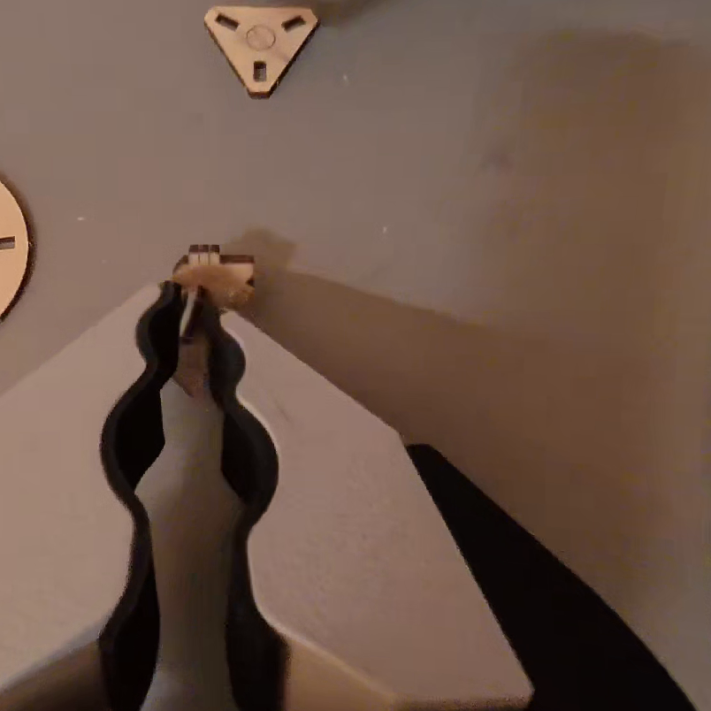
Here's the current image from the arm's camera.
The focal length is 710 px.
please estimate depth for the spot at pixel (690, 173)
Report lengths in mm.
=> 200 mm
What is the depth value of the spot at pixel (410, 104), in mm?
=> 192 mm
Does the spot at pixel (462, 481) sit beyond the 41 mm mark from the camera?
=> yes
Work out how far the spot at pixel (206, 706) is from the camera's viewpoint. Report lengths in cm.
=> 13.9 cm
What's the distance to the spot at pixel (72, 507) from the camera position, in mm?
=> 79 mm
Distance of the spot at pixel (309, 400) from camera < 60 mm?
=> no
